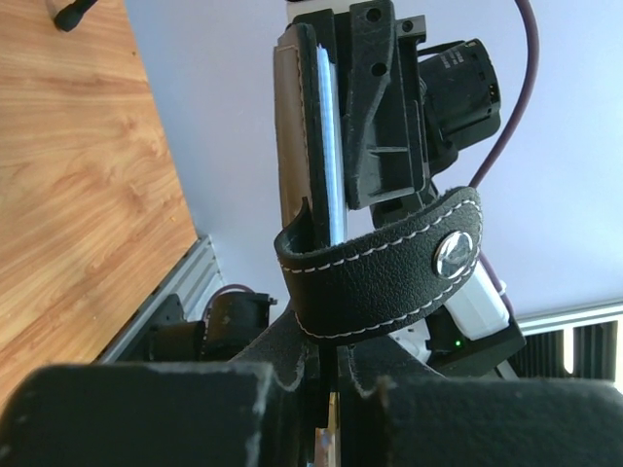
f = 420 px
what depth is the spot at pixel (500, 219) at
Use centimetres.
75.7 centimetres
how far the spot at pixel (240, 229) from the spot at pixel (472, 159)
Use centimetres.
42.4 centimetres
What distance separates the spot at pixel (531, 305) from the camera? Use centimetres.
81.5 centimetres
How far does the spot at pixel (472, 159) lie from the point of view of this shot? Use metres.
0.700 metres
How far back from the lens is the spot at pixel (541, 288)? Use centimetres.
80.2 centimetres
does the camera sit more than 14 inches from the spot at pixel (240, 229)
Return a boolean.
true
